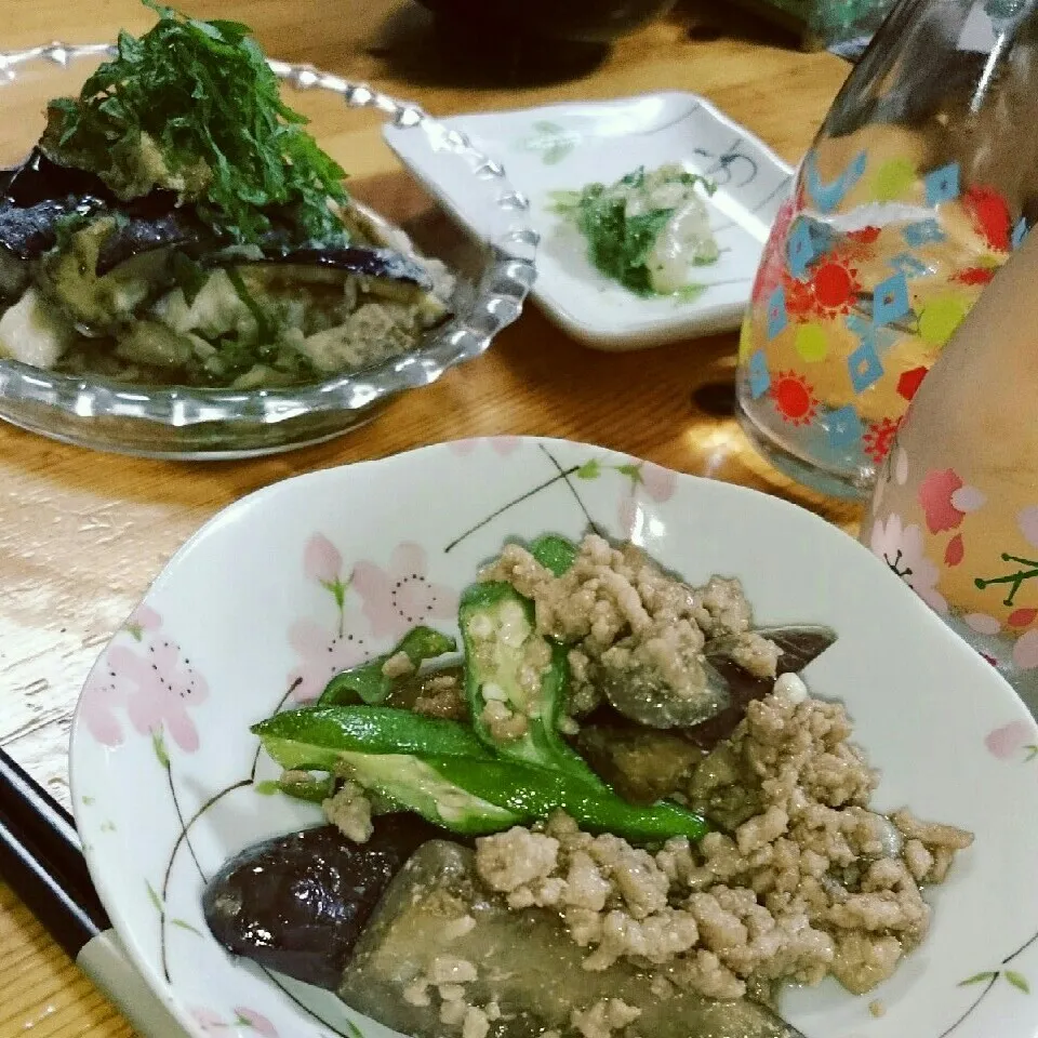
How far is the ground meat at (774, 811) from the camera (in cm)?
24.2
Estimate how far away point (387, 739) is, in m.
0.25
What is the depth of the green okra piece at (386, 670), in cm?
27.5
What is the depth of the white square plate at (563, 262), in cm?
48.2
